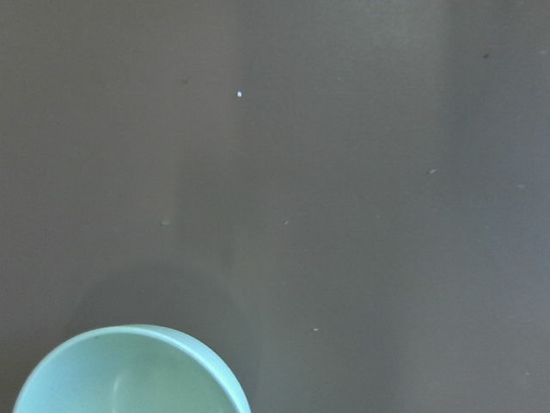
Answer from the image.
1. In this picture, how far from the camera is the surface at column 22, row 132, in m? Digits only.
0.277
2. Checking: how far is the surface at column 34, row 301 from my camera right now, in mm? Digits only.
273
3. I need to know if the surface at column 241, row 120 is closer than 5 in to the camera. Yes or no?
no
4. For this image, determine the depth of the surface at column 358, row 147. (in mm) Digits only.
243
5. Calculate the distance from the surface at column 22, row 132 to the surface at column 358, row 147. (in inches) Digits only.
9.1
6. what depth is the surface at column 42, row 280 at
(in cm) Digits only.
27.3
